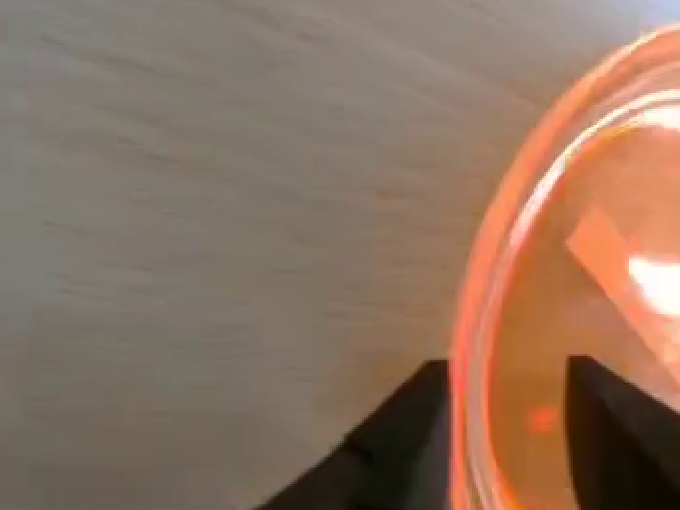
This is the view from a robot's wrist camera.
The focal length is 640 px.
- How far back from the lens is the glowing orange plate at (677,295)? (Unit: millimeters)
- I'd estimate 149 millimeters.
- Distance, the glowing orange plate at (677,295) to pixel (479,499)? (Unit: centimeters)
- The distance is about 7 centimeters.
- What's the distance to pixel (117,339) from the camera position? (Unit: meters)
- 0.11 meters from the camera.
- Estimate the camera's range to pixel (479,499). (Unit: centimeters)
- It's roughly 13 centimeters from the lens.
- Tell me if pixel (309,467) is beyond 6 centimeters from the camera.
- yes
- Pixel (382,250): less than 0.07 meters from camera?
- no
